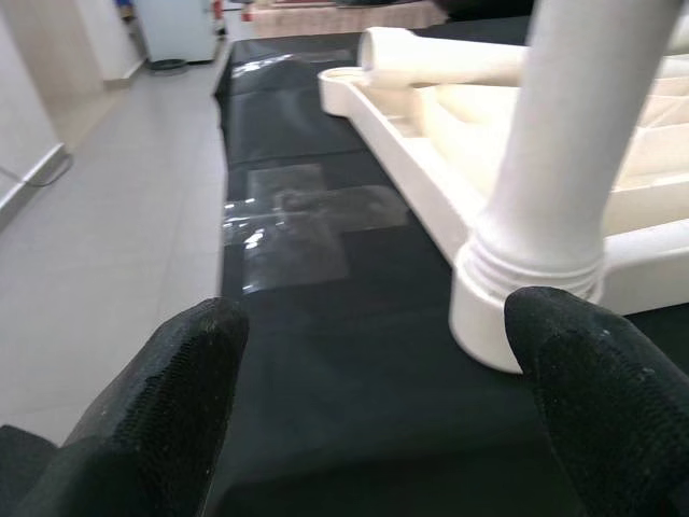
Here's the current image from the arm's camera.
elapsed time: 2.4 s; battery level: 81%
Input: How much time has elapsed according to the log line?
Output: 2.4 s
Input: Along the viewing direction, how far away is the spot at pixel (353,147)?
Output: roughly 0.40 meters
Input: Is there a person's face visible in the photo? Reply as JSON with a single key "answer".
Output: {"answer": "no"}
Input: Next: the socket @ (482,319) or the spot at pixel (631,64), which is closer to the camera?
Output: the spot at pixel (631,64)
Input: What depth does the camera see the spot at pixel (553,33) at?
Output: roughly 0.14 meters
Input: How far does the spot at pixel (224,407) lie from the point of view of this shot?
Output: roughly 0.08 meters
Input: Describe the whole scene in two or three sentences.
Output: A black covering with patches of clear tape lies across a surface, and off-white plastic pieces, including a ribbed frame and round posts, rest on the right side. Two dark gripper fingers reach in from the bottom corners. On the left, a pale tiled floor runs back toward a blurry background with light walls.
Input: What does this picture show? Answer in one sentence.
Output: It shows a gripper's two dark, textured fingers over a black-covered surface, with off-white plastic parts on the right, including an upright post fitted into a frame.
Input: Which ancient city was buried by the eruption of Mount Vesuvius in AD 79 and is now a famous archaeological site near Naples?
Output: Pompeii
